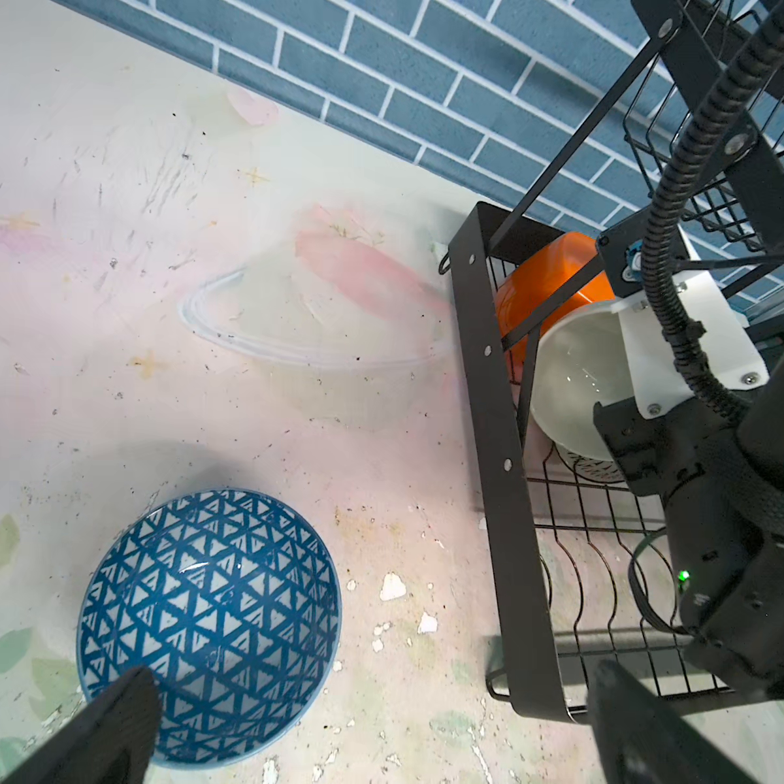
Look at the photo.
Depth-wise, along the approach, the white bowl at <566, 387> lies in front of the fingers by 23.0 centimetres.
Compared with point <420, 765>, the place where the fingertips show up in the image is higher.
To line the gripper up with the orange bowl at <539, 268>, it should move 15.0 centimetres right and 2.4 centimetres up.
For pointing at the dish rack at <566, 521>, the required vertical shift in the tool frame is down.
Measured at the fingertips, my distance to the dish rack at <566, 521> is 35.6 centimetres.
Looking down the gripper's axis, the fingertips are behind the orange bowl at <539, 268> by 34.2 centimetres.
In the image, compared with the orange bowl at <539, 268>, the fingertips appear lower.
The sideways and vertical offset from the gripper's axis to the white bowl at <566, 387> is 14.1 centimetres right and 3.6 centimetres down.
